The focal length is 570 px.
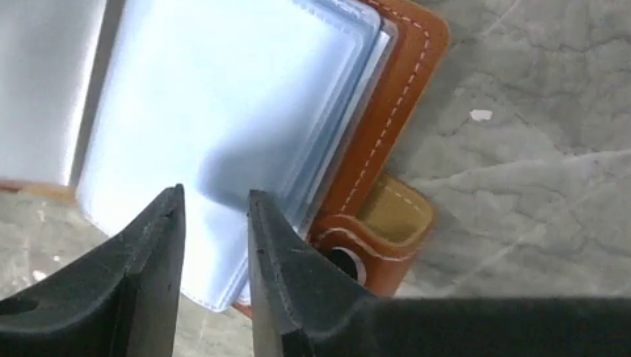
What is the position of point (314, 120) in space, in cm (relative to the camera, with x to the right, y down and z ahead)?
(-0.1, -1.4, 13.4)

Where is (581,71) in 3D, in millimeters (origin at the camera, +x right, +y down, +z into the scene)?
(53, -22, 121)

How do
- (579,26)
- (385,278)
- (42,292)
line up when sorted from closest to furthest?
(42,292) < (579,26) < (385,278)

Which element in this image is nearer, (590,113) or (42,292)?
(42,292)

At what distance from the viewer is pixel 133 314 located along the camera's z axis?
7.7 centimetres

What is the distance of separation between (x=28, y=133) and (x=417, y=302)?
0.511 feet

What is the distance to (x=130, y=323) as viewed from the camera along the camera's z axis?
76mm

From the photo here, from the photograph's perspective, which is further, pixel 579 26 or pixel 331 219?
pixel 331 219

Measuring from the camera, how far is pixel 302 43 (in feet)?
0.421

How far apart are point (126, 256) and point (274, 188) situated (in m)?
0.056

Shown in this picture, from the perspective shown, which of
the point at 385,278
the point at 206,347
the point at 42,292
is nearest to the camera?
the point at 42,292

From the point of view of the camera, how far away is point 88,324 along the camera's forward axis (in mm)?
60

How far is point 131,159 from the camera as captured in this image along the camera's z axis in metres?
0.163

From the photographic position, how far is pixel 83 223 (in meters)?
0.193

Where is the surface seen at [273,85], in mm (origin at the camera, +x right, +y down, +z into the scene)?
(-10, -22, 135)

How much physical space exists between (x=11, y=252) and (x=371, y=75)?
0.552ft

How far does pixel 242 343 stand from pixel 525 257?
9.1 cm

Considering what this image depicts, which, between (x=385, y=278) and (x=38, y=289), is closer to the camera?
(x=38, y=289)

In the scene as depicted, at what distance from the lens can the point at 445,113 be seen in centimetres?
13.4

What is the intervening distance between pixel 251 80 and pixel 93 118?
0.192ft

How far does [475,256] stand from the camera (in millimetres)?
145

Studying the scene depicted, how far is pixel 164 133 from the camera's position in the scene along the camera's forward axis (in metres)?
0.154
